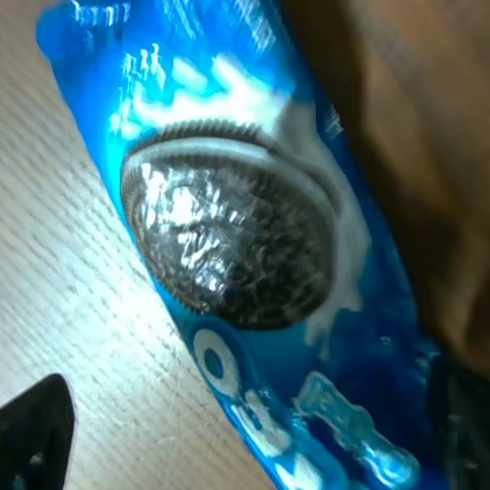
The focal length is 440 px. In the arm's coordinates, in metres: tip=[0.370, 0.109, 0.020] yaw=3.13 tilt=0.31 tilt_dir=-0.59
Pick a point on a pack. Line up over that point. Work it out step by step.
Pack: pixel (253, 272)
Spot straight below the gripper: (235, 403)
Offset right in the image ~ 0.004 m
Offset up in the image ~ 0.030 m
Image right, in the arm's axes = (cos(yaw), sin(yaw)) = (cos(3.13), sin(3.13)) = (-1.000, 0.012)
Image up, in the arm's axes = (-sin(yaw), cos(yaw)) = (-0.012, -1.000)
Move = offset right * image right + offset up * image up = 0.004 * (-1.000, 0.012) + 0.030 * (-0.012, -1.000) = (-0.004, -0.030) m
New position = tip + move = (0.370, 0.109) + (-0.004, -0.030) = (0.366, 0.079) m
Length of the move = sqrt((-0.004)**2 + (-0.030)**2) = 0.030 m
Lined up before moving (within 0.02 m)? 0.030 >= 0.02, so no
